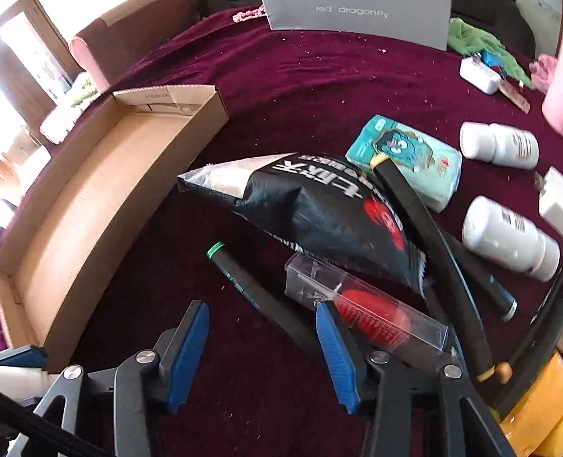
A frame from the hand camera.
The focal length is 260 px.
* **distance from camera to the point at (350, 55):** 26 centimetres.
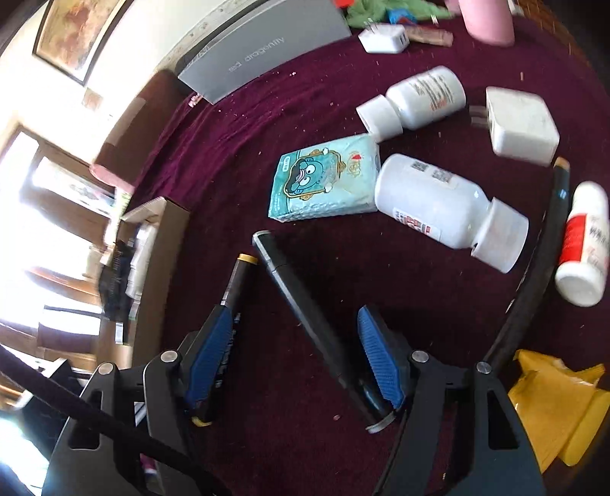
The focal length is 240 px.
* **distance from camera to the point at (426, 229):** 9 centimetres.
